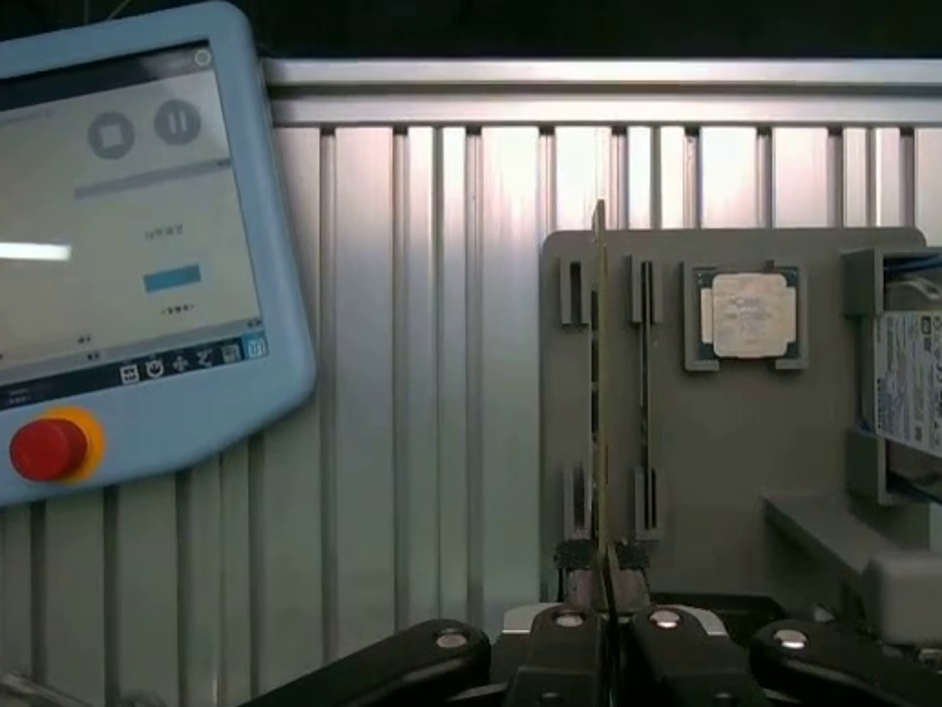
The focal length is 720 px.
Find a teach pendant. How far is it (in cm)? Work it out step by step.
Position in the image: (108, 220)
Edge pixels: (74, 30), (153, 474)
Apparent size = √((153 − 74)² + (474 − 30)²) = 451 px
True size ≈ 22.6 cm
Depth = focal length × true size / apparent size = 720 × 22.6 / 451 = 36.1 cm
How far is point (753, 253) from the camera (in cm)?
38.6
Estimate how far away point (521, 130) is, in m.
0.394
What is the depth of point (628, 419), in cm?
38.3
